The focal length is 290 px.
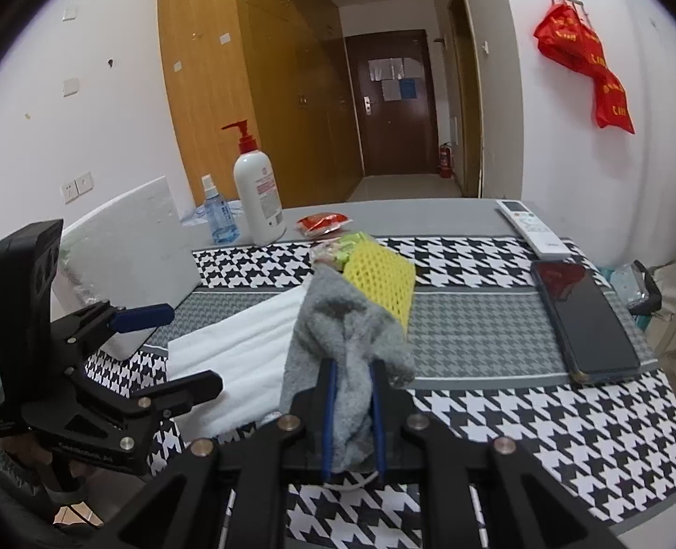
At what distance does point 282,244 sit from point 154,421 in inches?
13.70

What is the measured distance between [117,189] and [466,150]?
107.11 inches

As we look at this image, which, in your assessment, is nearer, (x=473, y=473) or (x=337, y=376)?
(x=473, y=473)

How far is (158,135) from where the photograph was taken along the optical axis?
128.9 cm

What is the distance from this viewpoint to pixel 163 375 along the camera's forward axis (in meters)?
0.234

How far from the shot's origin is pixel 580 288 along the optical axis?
0.703 ft

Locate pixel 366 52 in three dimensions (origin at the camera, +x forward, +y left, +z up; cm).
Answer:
(286.4, -31.5, 288.3)

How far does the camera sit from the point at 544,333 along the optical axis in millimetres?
197

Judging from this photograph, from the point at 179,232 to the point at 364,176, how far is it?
3.753 meters

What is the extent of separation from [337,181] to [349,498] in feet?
9.009

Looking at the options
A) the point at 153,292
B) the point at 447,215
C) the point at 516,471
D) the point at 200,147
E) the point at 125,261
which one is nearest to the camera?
the point at 516,471

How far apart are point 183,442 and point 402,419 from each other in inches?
7.34

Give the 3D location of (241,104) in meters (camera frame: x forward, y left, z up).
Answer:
(1.265, 0.515, 0.904)

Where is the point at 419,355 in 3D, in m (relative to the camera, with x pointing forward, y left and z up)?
(0.210, -0.063, -0.063)

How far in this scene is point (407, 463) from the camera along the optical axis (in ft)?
0.207

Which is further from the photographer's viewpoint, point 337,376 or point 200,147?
point 200,147

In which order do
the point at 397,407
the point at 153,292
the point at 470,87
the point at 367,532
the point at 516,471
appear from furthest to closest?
the point at 470,87 → the point at 153,292 → the point at 367,532 → the point at 397,407 → the point at 516,471

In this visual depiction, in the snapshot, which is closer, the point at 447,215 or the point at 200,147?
the point at 447,215

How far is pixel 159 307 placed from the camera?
8.08 inches

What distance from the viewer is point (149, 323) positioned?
200mm

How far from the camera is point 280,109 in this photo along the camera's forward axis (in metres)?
1.536

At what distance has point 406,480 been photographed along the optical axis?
2.46 inches

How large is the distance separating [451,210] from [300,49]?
84.01 inches
